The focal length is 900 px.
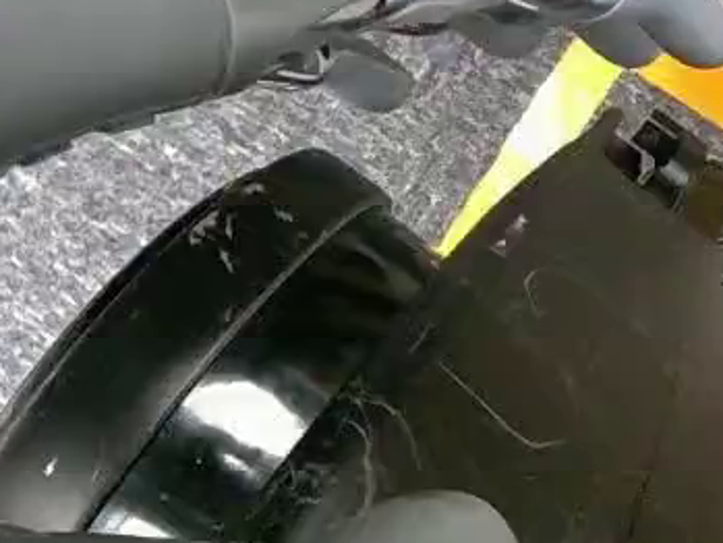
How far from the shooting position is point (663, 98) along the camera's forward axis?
2.066 ft

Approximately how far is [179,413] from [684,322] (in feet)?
0.329

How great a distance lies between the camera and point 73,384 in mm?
132

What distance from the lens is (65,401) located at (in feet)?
0.432

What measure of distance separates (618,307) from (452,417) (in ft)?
0.176

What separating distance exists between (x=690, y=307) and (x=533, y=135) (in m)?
0.488

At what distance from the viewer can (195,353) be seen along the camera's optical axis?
0.438 feet

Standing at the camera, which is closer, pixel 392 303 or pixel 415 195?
pixel 392 303

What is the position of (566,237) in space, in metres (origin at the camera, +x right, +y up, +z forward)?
(0.041, 0.007, 0.177)

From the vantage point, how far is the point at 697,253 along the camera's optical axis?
0.675 ft

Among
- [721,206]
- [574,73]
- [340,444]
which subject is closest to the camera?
[340,444]

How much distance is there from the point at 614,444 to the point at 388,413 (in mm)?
38

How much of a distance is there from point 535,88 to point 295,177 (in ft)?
1.734

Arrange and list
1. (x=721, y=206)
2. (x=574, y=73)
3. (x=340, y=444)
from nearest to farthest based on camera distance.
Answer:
(x=340, y=444) → (x=721, y=206) → (x=574, y=73)

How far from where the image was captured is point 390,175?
67.6cm

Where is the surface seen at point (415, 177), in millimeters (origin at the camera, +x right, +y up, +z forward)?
(42, 70, 672)

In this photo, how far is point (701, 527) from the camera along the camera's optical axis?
13.2 centimetres

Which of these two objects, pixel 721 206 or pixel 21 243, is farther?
pixel 21 243

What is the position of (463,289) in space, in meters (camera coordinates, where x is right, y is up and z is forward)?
(0.017, -0.003, 0.150)

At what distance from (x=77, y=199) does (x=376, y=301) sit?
0.618 meters

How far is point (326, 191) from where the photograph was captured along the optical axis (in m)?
0.158

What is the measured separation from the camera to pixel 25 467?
0.131m

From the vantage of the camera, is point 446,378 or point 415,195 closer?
point 446,378
